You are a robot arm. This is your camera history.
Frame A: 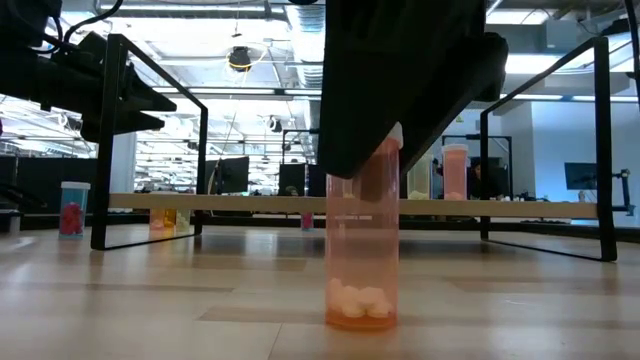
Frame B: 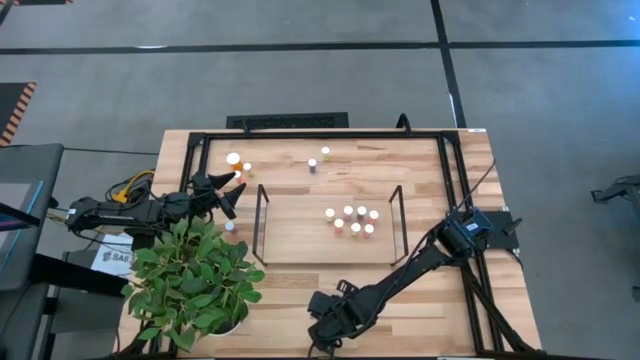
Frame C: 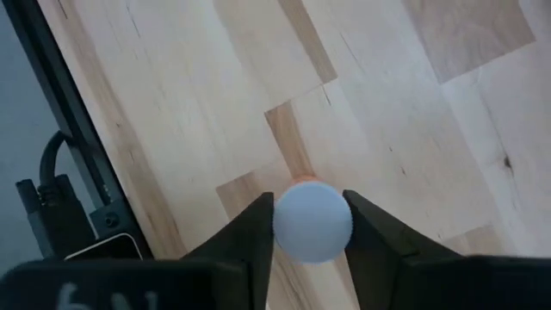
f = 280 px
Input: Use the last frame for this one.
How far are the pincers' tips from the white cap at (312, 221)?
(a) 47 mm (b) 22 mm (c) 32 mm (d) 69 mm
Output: (b)
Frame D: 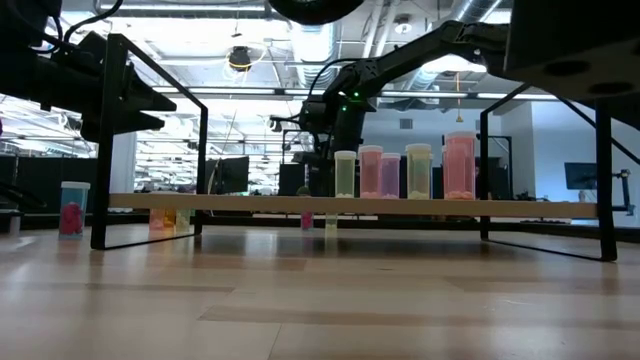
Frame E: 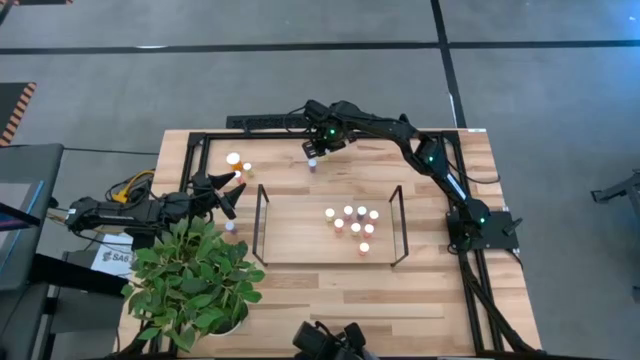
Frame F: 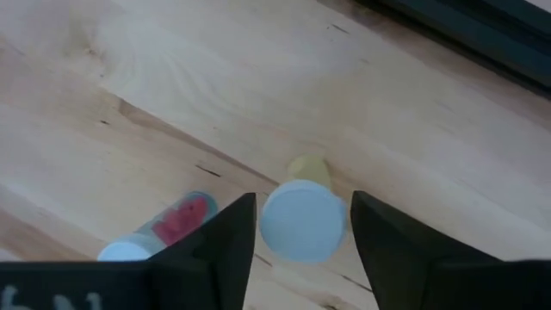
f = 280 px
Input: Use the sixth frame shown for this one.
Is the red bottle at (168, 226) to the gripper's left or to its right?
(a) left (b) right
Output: (a)
